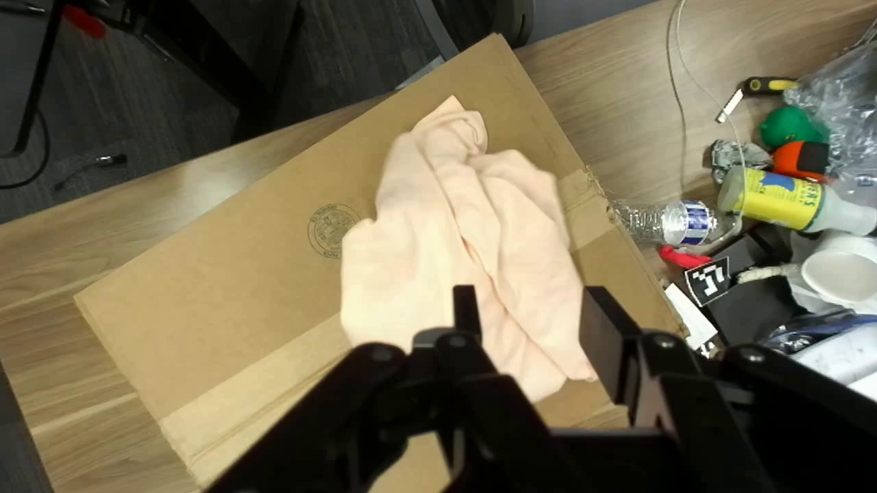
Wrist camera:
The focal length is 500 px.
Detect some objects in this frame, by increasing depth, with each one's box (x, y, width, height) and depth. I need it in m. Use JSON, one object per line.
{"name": "peach cloth", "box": [341, 97, 255, 304], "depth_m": 0.402}
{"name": "flattened cardboard box", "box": [76, 36, 604, 454], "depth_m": 0.454}
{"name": "white cup", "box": [801, 231, 76, 74], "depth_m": 0.682}
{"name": "yellow bottle", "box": [718, 166, 159, 70], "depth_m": 0.692}
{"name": "clear plastic bag", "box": [785, 42, 92, 165], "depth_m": 0.711}
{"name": "clear plastic water bottle", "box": [613, 200, 117, 46], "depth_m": 0.718}
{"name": "orange and black object", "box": [773, 141, 56, 42], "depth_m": 0.718}
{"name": "red plastic object", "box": [659, 245, 54, 25], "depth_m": 0.738}
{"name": "green ball", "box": [760, 106, 68, 43], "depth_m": 0.742}
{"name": "orange and black object", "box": [742, 77, 56, 19], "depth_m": 0.761}
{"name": "yellow and black utility knife", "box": [715, 77, 83, 46], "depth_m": 0.761}

